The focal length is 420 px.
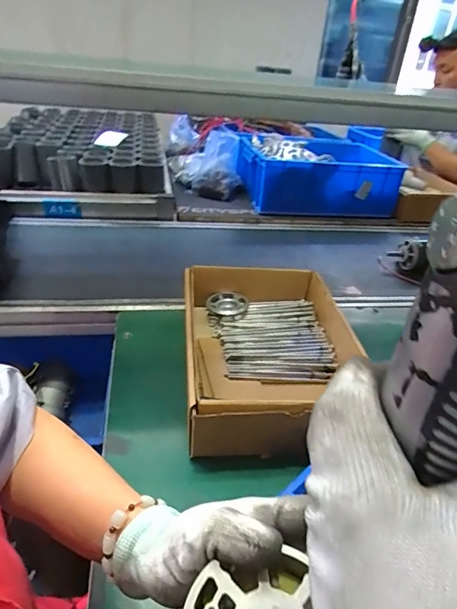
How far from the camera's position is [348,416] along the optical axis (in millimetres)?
125

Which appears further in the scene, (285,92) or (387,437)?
(285,92)

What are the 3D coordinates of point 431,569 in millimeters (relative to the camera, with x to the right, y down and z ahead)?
(48, 63, 100)

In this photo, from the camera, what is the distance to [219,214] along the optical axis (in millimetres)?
1283

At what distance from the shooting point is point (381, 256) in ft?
3.669

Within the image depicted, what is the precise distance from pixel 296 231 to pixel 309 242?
0.218 feet

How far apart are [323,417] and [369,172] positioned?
1.327 meters

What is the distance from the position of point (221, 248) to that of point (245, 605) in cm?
97.9

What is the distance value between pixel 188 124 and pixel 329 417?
1741mm

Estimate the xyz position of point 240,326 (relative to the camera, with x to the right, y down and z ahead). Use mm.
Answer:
(21, 40, 756)

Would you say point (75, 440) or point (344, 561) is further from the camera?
point (75, 440)

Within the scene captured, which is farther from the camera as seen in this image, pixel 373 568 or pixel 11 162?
pixel 11 162

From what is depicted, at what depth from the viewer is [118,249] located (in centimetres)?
112.5

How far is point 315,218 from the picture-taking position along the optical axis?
1.299 m

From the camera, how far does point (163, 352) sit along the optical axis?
733 millimetres

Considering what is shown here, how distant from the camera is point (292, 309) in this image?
2.663 feet

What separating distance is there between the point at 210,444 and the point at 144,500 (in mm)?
258

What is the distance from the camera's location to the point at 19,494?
334 millimetres

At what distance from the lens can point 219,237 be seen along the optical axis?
117.3cm

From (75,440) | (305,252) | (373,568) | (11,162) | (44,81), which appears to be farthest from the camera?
(11,162)

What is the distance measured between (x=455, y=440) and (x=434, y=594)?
3.6 centimetres

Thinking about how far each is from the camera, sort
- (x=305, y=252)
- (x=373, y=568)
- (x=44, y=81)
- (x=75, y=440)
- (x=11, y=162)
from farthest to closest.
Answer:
(x=11, y=162), (x=305, y=252), (x=44, y=81), (x=75, y=440), (x=373, y=568)

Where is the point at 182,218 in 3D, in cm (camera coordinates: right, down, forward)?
(-13.4, -25.3, 124.7)
